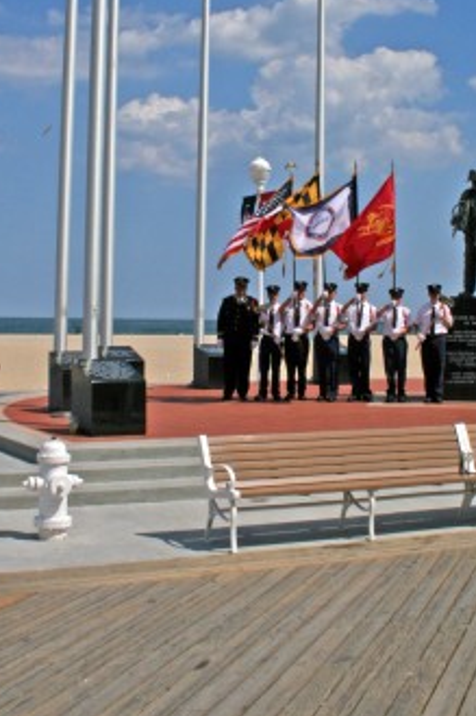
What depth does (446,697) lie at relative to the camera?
19.0ft

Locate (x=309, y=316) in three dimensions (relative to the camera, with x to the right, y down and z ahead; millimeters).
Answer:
(1116, -645, 19430)

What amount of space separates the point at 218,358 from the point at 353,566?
13782 millimetres

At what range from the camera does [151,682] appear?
19.8 feet

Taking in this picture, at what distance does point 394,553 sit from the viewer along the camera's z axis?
9036mm

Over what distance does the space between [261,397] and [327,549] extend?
413 inches

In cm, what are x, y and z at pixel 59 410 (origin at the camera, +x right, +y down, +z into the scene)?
(-238, 69, 1690)

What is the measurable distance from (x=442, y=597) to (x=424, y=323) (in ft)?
37.9

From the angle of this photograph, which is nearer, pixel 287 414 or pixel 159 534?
pixel 159 534

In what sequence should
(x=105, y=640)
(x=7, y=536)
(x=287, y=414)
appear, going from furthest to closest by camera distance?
(x=287, y=414) → (x=7, y=536) → (x=105, y=640)

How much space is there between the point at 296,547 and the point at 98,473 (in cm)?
307

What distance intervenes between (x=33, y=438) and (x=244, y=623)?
626 centimetres

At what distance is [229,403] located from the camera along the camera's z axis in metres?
19.1

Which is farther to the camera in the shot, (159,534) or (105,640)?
(159,534)

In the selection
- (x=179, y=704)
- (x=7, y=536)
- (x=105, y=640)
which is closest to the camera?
(x=179, y=704)

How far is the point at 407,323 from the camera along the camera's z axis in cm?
1954

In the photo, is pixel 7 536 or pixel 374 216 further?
pixel 374 216

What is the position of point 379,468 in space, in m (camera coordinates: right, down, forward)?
(1.17, 0.91, 10.43)

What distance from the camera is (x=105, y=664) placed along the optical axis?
632 centimetres

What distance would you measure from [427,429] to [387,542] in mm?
1813

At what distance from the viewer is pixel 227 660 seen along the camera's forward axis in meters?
6.39

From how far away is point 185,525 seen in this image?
10.4 metres

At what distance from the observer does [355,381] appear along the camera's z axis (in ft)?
66.1
